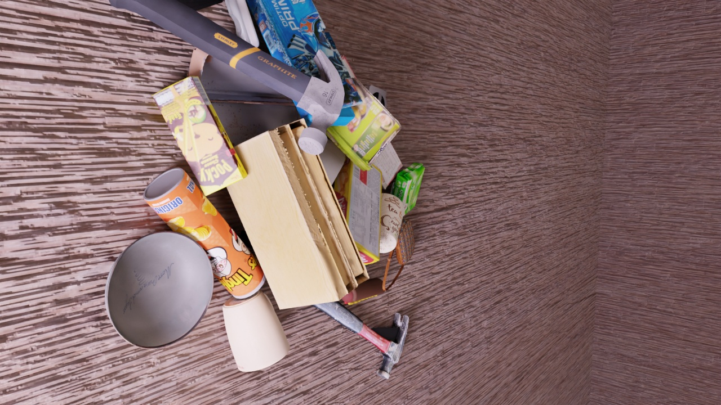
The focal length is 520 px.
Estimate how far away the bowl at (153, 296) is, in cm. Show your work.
Opposite edges: (159, 232), (159, 347)
Actual span ≈ 15.0 cm
Span in the image = 347 - 232 = 115 px
Distance = focal length · actual span / span in the image = 520 · 15.0 / 115 = 67.8 cm
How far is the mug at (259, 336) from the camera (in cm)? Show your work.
Opposite edges: (232, 297), (256, 371)
Actual span ≈ 12.2 cm
Span in the image = √((256 - 232)² + (371 - 297)²) = 78 px
Distance = focal length · actual span / span in the image = 520 · 12.2 / 78 = 81.3 cm
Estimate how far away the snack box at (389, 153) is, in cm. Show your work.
Opposite edges: (344, 56), (384, 188)
Actual span ≈ 26.5 cm
Span in the image = √((384 - 344)² + (188 - 56)²) = 138 px
Distance = focal length · actual span / span in the image = 520 · 26.5 / 138 = 99.9 cm
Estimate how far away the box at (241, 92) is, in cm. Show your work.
Opposite edges: (195, 48), (252, 137)
Actual span ≈ 16.1 cm
Span in the image = √((252 - 195)² + (137 - 48)²) = 106 px
Distance = focal length · actual span / span in the image = 520 · 16.1 / 106 = 79.0 cm
